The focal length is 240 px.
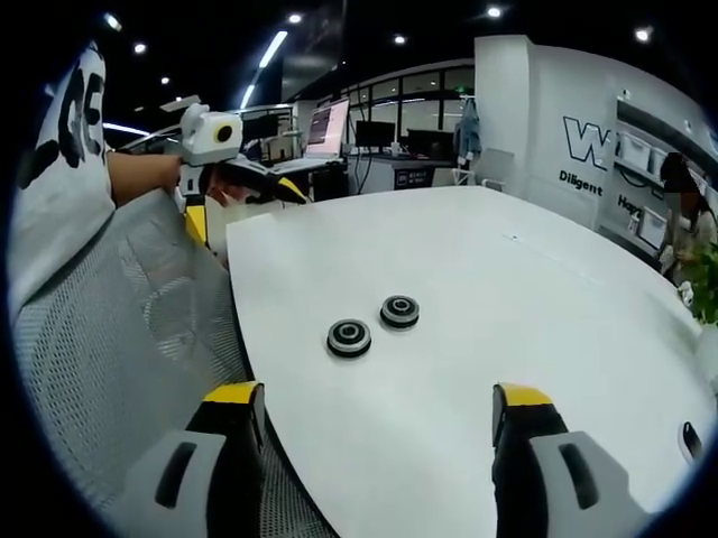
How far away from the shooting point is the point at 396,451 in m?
0.144

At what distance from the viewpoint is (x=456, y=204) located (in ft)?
2.382

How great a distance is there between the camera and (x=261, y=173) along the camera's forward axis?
0.276 metres

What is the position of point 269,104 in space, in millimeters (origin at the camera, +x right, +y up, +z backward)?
(-1978, 3397, -3520)

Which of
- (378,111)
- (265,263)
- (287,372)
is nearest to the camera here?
(287,372)

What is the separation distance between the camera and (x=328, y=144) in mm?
783

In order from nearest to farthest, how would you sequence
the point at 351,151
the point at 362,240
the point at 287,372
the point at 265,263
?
the point at 287,372 → the point at 265,263 → the point at 362,240 → the point at 351,151

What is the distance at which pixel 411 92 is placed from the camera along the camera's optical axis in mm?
3177

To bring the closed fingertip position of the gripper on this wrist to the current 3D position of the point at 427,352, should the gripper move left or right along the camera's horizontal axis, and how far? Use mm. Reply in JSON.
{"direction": "right", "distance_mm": 56}

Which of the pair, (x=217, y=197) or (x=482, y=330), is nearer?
(x=482, y=330)

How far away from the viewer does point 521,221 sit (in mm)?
632

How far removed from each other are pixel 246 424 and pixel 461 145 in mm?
2700

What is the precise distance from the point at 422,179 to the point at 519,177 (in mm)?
1044

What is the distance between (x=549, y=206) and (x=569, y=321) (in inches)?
39.80

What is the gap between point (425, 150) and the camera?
93.18 inches

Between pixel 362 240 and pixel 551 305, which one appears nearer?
pixel 551 305

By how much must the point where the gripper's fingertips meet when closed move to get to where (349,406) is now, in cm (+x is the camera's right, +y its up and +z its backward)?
(-2.1, -4.9, -5.4)

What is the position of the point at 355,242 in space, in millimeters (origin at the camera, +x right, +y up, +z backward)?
(-27, 62, -452)

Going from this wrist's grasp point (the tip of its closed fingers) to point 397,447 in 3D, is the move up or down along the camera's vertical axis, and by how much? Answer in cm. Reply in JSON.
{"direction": "down", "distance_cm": 7.0}

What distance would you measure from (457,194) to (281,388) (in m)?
0.911

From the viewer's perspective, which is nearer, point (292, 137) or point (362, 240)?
point (362, 240)

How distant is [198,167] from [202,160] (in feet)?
0.035

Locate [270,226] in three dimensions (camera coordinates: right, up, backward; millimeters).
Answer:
(-238, 117, -532)

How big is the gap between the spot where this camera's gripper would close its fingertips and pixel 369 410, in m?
0.072

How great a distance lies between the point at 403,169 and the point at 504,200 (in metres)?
1.422

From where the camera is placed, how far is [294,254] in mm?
408

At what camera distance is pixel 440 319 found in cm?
27.1
